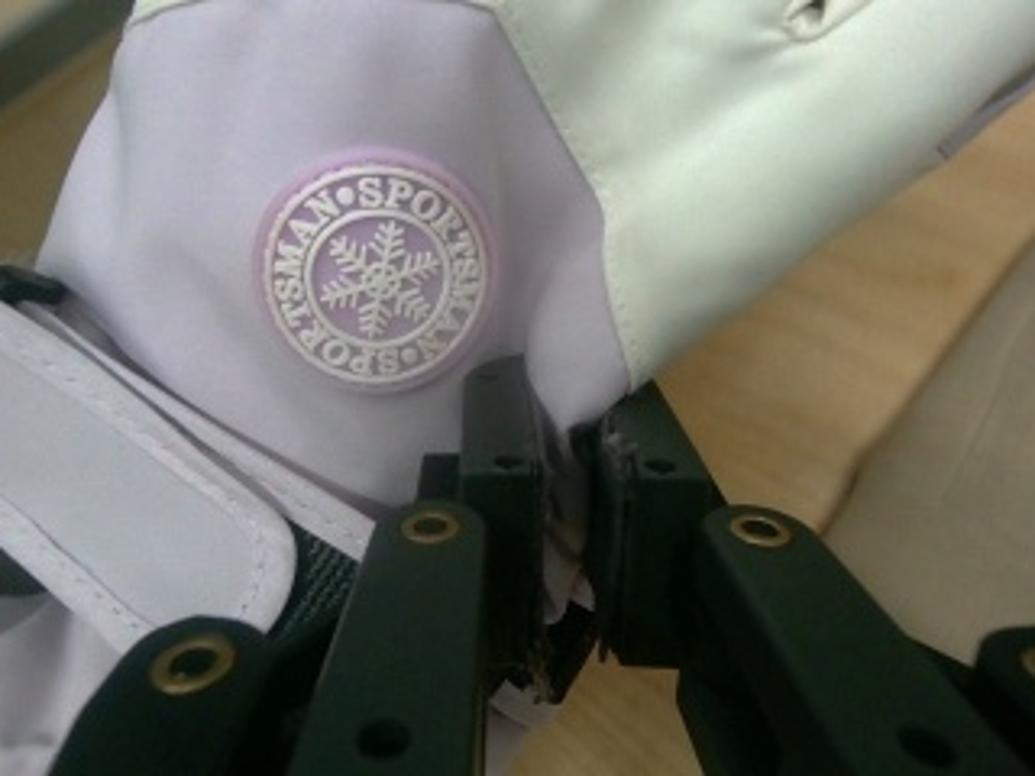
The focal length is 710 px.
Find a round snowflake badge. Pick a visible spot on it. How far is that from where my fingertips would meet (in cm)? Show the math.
Where the fingertips would meet: pixel (539, 428), depth ≈ 11.2 cm
Round snowflake badge: pixel (376, 273), depth ≈ 8.9 cm
Ahead = object depth - fingertip depth = 8.9 - 11.2 = -2.3 cm
Right of the fingertips ≈ -2.2 cm
Down from the fingertips ≈ -2.1 cm
Distance = sqrt(ahead^2 + right^2 + down^2) = sqrt((-2.3)^2 + (-2.2)^2 + (-2.1)^2) = 3.8 cm
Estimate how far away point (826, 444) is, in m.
0.190
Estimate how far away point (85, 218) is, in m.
0.097
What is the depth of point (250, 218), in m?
0.090
